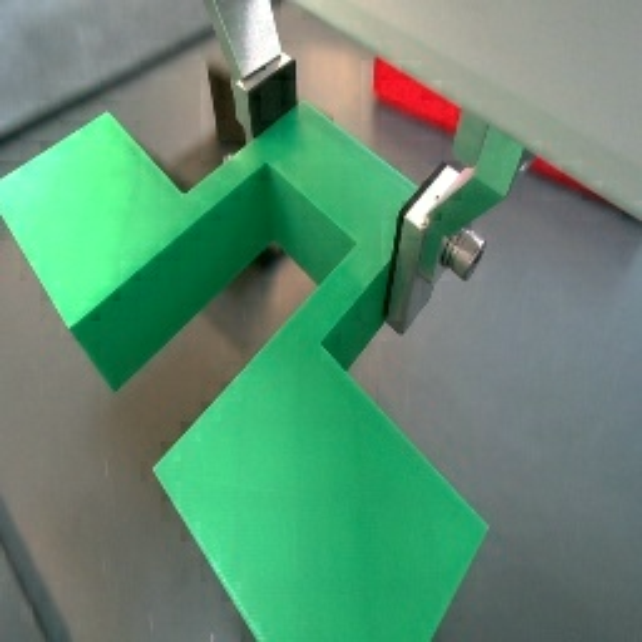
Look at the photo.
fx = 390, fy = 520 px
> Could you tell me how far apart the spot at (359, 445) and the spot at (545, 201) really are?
Approximately 0.257 m
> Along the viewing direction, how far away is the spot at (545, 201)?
Approximately 0.283 m
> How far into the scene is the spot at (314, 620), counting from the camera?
Approximately 0.084 m
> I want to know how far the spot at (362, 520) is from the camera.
Approximately 0.093 m
